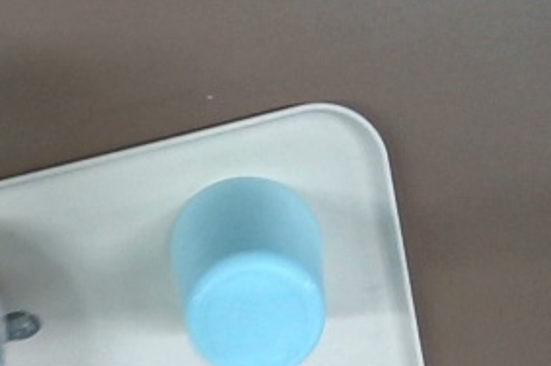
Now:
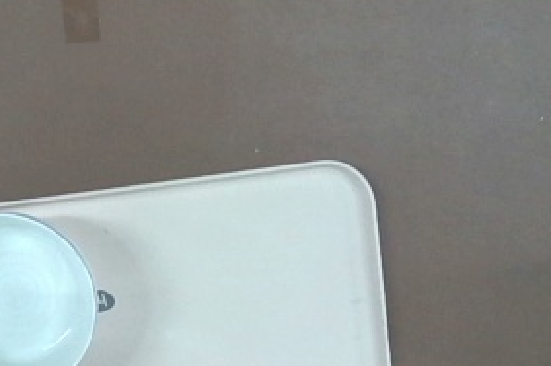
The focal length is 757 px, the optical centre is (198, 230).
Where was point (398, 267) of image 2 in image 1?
[428, 237]
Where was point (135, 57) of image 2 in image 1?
out of view
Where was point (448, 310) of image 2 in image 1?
[502, 286]
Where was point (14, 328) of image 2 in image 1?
out of view
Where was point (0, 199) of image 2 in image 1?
out of view
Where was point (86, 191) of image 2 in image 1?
out of view
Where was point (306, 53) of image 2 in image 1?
out of view
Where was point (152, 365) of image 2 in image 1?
out of view
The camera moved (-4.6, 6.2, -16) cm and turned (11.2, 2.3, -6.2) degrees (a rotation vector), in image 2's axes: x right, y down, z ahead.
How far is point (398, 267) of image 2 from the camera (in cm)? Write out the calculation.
Match in image 1: (428, 237)
Lens distortion: small
Without the rotation = (428, 237) rotated by (-11.2, -2.3, 6.2) degrees = (390, 410)
Disparity in y = 410 - 267 = 143 px
Pixels from centre = 410 - 230 = 180 px
Depth = (focal length * move down - pixels from centre * move ahead) / disparity = (757 * 6.2 - 180 * (-16)) / 143 = (4693.4 - (-2880)) / 143 = 7573.4 / 143 = 53.0 cm
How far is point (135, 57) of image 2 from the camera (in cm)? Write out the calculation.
Match in image 1: out of view, so can't triangulate
Depth by eye: about 51.1 cm
